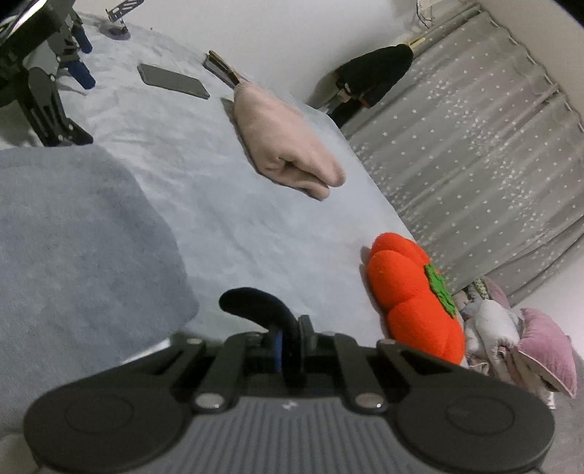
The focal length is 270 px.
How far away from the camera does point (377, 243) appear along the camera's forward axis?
0.591 meters

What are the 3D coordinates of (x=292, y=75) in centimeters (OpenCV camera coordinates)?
(2.9, -145.1, 183.0)

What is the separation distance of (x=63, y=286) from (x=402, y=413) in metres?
0.163

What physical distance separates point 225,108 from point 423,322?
59.7cm

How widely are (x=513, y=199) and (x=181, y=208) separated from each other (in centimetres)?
261.3

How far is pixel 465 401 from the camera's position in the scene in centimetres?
5.5

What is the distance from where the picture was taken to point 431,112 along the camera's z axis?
6.384 ft

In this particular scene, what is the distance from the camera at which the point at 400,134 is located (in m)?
2.126

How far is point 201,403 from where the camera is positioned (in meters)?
0.062

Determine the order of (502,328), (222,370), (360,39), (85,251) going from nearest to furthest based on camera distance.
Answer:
1. (222,370)
2. (85,251)
3. (502,328)
4. (360,39)

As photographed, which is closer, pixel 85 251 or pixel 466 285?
pixel 85 251

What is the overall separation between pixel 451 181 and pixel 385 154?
0.642 metres

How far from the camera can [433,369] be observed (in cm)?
7.5

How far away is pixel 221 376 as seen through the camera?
7.2 cm

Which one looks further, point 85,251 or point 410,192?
point 410,192

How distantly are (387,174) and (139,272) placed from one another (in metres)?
2.455

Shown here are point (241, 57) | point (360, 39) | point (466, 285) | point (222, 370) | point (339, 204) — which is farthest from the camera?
point (466, 285)

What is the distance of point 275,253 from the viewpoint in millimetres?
364

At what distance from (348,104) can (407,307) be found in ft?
7.655

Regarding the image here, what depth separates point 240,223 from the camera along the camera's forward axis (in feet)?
1.128

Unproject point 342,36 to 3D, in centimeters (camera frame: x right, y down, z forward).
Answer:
(41.8, -171.8, 158.0)

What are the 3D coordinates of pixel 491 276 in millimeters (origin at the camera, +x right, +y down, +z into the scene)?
(1867, 175, 2022)

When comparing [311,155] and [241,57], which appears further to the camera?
[241,57]
